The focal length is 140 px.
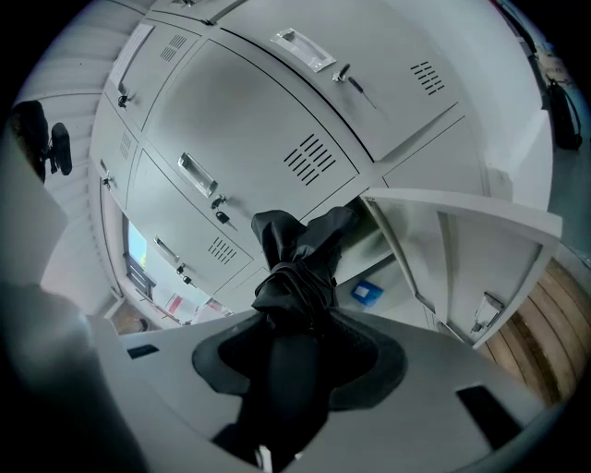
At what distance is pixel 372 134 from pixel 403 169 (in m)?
0.091

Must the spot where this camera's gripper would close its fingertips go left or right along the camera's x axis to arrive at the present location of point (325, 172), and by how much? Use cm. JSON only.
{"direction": "right", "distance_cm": 6.0}

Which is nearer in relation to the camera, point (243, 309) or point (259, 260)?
point (259, 260)

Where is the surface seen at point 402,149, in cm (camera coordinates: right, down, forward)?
(19.7, -16.3, 19.5)

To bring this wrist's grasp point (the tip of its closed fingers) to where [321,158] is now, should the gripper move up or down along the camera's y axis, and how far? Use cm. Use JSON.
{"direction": "up", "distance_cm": 19.2}

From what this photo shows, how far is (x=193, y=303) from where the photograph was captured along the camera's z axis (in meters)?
1.217

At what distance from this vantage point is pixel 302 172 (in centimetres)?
23.8

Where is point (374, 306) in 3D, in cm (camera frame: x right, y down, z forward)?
(32.0, 28.4, 49.0)

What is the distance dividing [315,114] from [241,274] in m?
0.419

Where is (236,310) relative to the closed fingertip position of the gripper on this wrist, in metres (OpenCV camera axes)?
(-0.233, 0.245, 0.390)

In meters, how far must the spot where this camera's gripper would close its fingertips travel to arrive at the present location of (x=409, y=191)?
0.193

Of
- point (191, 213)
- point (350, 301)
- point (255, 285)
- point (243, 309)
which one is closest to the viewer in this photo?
point (191, 213)

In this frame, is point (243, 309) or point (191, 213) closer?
point (191, 213)

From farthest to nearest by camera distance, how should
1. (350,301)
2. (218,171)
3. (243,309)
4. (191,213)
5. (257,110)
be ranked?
(350,301) → (243,309) → (191,213) → (218,171) → (257,110)

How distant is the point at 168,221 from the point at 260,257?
295mm

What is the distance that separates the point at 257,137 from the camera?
0.692 feet

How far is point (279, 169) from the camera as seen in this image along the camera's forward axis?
0.781ft

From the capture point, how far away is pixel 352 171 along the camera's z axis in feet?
0.752

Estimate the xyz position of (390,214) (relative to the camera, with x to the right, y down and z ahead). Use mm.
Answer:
(174, -41, 227)

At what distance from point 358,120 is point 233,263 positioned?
433 mm

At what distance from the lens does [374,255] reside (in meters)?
0.413

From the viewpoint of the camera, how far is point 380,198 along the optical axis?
0.203 metres

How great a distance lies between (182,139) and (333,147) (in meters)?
0.314

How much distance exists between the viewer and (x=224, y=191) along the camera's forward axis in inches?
10.44

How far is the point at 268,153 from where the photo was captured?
225mm

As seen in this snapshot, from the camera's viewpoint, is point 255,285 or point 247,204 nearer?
point 247,204

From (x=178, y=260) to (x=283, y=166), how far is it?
0.462 meters
